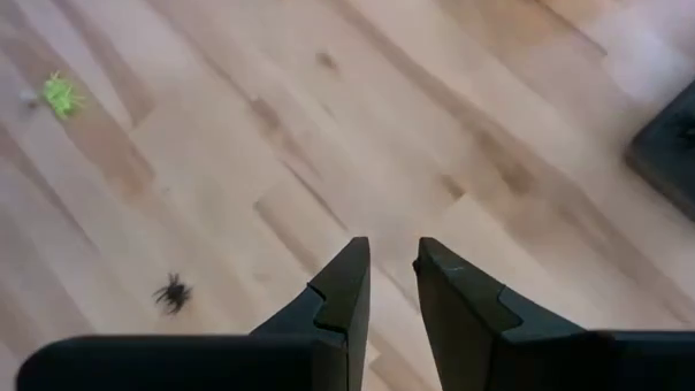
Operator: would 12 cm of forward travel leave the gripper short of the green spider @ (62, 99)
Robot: Yes
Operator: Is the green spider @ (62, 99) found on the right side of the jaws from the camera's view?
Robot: No
